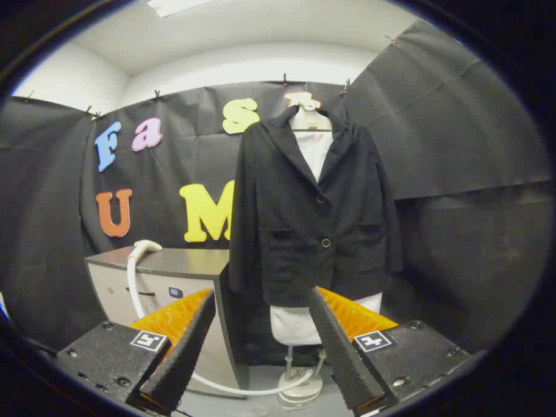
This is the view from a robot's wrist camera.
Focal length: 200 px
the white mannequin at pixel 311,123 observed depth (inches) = 19.9
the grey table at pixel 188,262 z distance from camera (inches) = 19.2
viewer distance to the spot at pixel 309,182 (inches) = 17.6
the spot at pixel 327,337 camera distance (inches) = 3.5
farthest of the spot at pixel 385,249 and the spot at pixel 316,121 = spot at pixel 316,121
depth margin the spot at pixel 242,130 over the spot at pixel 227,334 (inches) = 15.3
